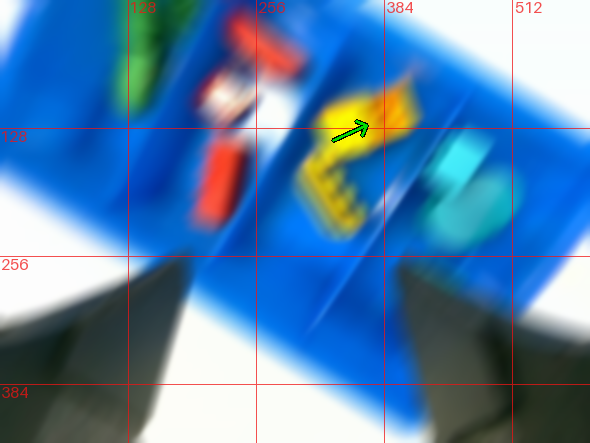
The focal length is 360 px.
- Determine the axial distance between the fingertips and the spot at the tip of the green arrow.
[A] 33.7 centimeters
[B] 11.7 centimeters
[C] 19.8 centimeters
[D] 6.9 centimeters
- [B]
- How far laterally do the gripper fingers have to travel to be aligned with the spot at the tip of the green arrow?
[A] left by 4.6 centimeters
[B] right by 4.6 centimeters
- [B]
